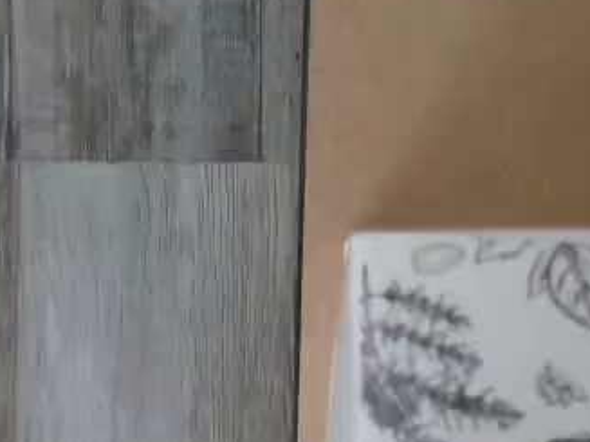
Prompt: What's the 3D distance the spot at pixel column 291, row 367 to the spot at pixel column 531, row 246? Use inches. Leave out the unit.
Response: 10.3

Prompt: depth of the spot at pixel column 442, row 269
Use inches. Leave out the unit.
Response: 4.4

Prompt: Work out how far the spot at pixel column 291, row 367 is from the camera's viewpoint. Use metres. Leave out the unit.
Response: 0.369

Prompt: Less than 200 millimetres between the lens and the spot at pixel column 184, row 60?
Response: no

